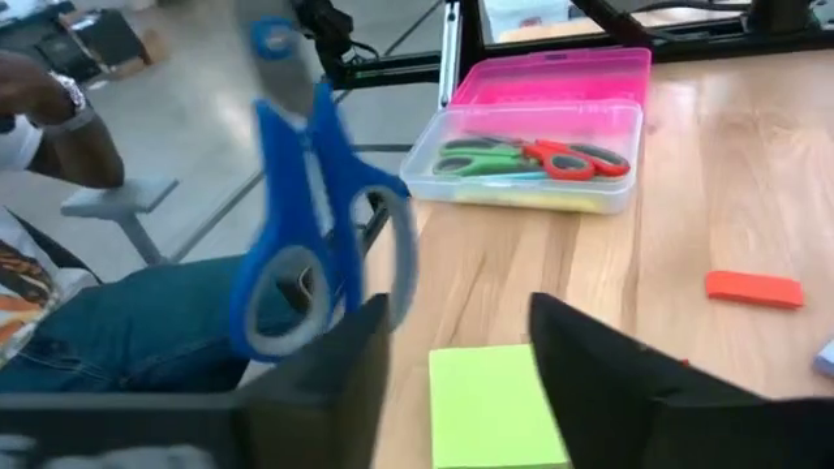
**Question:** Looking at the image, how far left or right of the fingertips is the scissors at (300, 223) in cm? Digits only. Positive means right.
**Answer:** -5.0

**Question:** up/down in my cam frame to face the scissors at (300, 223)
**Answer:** up

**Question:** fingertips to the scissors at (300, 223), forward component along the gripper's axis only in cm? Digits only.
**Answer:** 3.8

